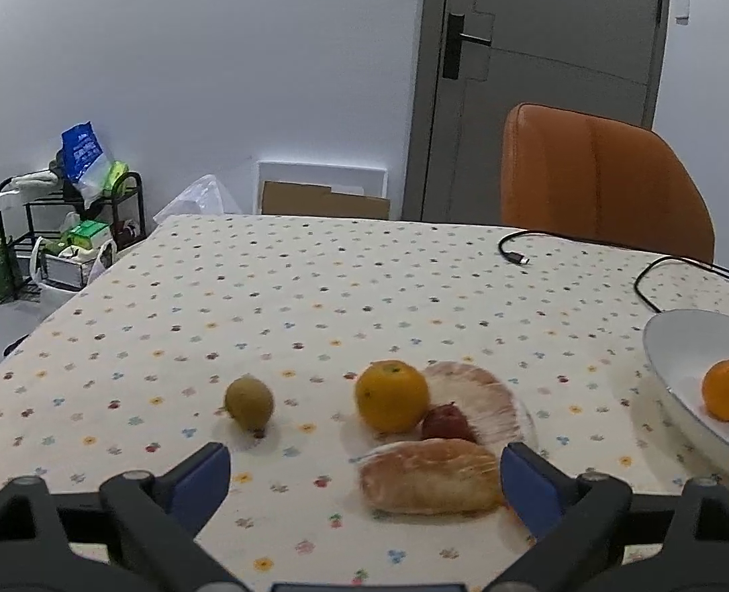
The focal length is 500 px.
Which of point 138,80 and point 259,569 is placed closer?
point 259,569

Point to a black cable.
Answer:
(515, 258)

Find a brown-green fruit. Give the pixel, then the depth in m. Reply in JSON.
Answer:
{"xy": [248, 399], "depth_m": 0.243}

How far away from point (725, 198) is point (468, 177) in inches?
34.92

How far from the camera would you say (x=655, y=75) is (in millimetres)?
1475

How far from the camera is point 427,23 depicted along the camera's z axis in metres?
1.486

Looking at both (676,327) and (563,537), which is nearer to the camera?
(563,537)

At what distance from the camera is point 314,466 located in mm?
231

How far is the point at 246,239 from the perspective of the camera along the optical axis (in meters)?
0.494

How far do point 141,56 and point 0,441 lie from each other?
5.774 ft

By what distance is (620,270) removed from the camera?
0.506 m

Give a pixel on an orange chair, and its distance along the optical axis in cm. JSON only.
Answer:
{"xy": [602, 192], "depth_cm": 73.4}

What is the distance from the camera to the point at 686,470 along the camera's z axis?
22.9cm

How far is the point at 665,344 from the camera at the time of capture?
30.7 cm

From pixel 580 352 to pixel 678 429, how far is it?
9.7 cm

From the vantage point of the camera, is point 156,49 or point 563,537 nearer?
point 563,537

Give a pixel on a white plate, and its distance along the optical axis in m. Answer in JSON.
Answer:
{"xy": [683, 354], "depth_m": 0.315}

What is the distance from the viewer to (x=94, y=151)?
161.2 centimetres

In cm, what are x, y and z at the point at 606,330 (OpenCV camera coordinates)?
(19.9, 2.6, 37.6)

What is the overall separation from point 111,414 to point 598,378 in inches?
12.08

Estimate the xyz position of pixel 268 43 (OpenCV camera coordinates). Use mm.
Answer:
(-326, -872, 1538)

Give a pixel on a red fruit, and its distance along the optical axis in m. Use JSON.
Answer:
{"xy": [446, 422], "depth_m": 0.242}
